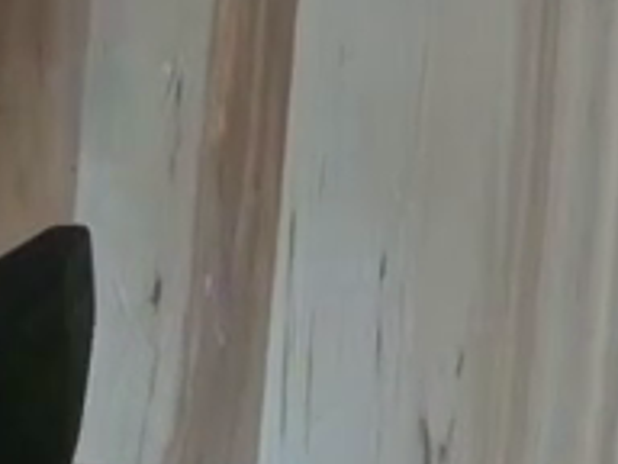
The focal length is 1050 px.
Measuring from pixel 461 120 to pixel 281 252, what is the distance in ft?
0.159

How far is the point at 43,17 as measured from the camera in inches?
8.54

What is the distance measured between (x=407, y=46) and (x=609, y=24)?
1.75 inches

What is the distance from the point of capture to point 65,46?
8.59 inches

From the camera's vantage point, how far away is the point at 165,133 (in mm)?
223

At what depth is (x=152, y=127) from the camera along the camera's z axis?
222 mm

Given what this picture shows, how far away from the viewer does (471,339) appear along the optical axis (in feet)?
0.772

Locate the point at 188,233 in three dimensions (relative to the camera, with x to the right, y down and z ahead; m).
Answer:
(-0.026, 0.000, 0.227)

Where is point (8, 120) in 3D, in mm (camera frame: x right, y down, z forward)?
(-65, -24, 220)

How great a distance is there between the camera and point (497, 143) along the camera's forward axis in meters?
0.228

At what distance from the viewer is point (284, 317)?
232 millimetres

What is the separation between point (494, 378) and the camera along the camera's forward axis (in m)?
0.237

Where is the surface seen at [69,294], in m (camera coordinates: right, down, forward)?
(-0.022, 0.006, 0.095)

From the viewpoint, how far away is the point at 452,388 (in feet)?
0.777
